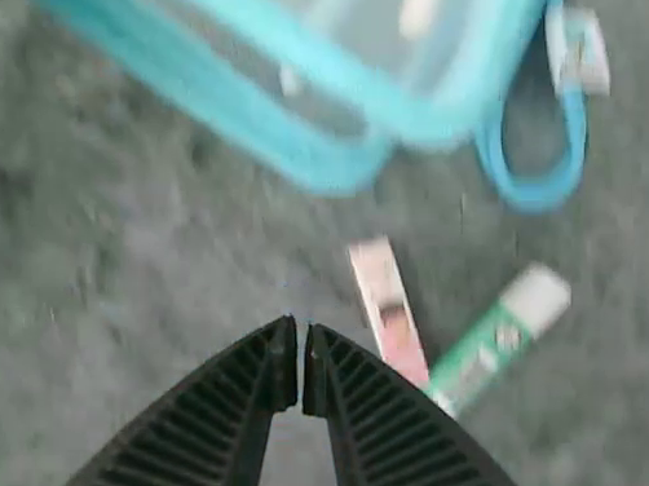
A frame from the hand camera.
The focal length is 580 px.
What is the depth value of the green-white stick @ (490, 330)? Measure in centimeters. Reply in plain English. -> The range from the camera to the green-white stick @ (490, 330) is 22.1 cm.
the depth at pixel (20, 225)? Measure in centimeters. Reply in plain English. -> From the lens, pixel (20, 225) is about 21.5 cm away.
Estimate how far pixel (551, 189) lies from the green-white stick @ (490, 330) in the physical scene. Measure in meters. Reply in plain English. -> A straight line from the green-white stick @ (490, 330) to pixel (551, 189) would be 0.060 m long.
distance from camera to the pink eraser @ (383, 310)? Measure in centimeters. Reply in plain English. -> The estimated depth of the pink eraser @ (383, 310) from the camera is 21.6 cm.
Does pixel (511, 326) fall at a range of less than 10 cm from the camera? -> no
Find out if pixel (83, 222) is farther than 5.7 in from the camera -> yes
